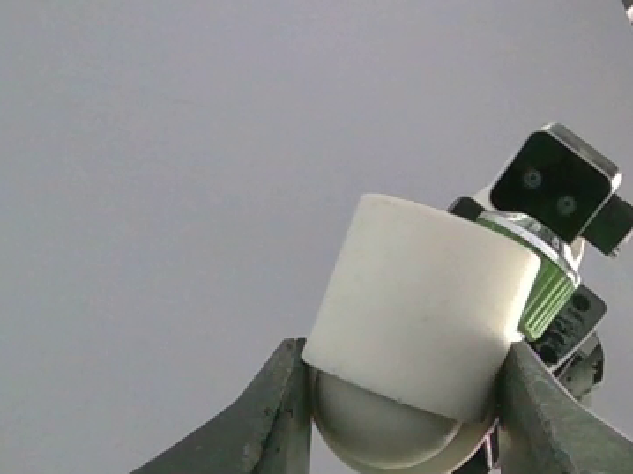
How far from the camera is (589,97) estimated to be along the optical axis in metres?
0.894

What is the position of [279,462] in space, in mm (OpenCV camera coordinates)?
(-4, 29, 97)

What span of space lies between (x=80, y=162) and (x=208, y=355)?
0.249 meters

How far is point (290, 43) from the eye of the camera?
89.0 cm

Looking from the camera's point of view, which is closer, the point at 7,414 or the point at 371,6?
the point at 7,414

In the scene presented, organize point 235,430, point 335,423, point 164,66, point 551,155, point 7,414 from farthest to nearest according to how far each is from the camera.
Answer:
point 164,66, point 7,414, point 551,155, point 335,423, point 235,430

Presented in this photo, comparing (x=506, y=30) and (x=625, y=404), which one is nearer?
(x=625, y=404)

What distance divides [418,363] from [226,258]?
750 mm

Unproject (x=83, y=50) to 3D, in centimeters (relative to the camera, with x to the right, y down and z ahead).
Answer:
(-24.9, -20.3, 87.9)

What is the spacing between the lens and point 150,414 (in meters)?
0.831

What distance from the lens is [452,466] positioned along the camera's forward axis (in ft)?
0.407

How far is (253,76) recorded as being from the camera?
88.3 cm

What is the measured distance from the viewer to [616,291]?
2.796 feet

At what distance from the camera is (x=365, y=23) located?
0.896m

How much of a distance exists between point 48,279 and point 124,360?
116 millimetres

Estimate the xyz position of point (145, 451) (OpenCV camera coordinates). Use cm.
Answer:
(-17.7, 22.8, 82.6)

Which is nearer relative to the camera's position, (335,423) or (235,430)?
(235,430)

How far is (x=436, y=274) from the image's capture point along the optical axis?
11.7 centimetres

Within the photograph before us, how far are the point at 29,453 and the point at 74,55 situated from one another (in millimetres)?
427

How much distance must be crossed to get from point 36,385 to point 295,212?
0.325 metres

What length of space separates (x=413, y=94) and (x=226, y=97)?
0.698 ft

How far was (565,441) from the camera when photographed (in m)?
0.090

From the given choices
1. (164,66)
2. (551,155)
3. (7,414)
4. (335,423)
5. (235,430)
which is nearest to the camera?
(235,430)
